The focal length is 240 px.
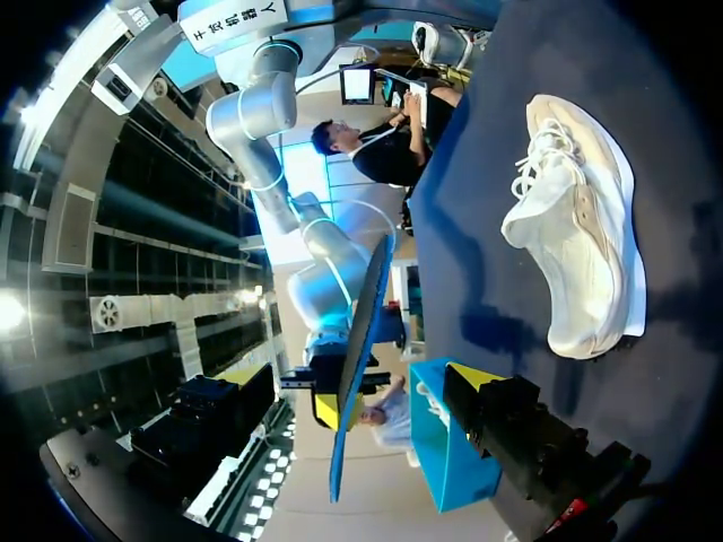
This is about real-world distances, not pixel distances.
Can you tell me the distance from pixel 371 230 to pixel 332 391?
79.03 inches

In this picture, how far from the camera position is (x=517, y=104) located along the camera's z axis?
23.9 cm

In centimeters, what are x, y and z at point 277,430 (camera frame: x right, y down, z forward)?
(-231.3, 435.5, 543.9)

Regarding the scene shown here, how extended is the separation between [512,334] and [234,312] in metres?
6.220

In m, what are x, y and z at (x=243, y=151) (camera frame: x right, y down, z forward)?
(-0.245, -0.264, 0.412)

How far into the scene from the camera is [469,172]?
46.7 centimetres

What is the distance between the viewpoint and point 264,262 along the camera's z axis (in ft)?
21.254

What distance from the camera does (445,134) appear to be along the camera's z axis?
1.774 feet

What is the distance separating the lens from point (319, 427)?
2.250 meters

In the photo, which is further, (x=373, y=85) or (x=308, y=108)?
(x=308, y=108)

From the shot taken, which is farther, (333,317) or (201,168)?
(201,168)

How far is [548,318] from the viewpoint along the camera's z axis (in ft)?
0.886

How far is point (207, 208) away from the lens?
14.844ft

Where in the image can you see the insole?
(355,361)

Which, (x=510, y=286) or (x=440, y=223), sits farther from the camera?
(x=440, y=223)

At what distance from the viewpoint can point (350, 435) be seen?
2171mm

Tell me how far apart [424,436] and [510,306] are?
0.572 m

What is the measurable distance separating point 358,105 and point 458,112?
2.426 m

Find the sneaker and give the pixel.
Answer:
[576,226]
